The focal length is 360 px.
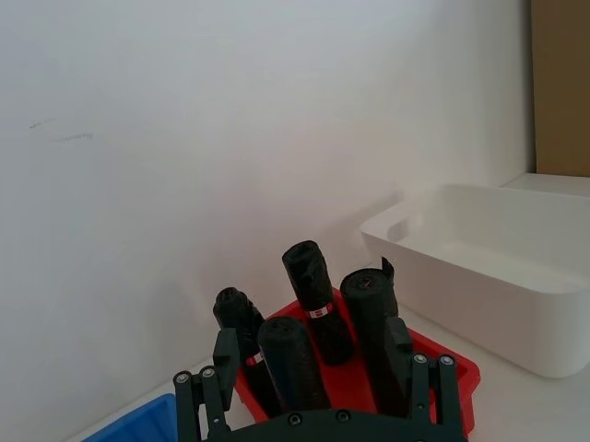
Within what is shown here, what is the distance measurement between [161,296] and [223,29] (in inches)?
14.42

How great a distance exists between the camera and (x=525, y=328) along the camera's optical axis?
1.127 ft

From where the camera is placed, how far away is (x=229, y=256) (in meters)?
0.53

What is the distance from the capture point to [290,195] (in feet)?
1.85

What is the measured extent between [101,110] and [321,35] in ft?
1.06

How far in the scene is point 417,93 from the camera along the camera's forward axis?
64.9 cm

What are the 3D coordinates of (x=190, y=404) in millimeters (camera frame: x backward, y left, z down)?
(-149, 44, 78)

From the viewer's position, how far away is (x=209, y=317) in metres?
0.54

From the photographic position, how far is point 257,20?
1.610 ft

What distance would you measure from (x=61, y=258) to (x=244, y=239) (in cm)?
23.2

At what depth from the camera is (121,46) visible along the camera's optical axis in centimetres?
42.0

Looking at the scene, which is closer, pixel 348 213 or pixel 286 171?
pixel 286 171

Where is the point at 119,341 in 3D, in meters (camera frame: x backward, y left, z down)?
(-0.478, 0.235, 0.166)

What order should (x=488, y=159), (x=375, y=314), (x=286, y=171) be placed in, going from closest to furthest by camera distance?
(x=375, y=314) → (x=286, y=171) → (x=488, y=159)

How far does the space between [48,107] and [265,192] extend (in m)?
0.28

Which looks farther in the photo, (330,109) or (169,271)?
(330,109)

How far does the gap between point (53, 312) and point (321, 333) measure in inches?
12.71

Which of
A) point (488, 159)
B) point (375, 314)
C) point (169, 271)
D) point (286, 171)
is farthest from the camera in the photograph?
point (488, 159)

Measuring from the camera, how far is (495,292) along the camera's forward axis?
352 millimetres

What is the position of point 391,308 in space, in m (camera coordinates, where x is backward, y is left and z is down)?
(-0.310, -0.081, 0.079)

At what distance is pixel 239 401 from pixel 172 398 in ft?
0.32

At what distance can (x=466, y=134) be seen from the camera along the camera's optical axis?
0.73 meters

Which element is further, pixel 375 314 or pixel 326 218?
pixel 326 218
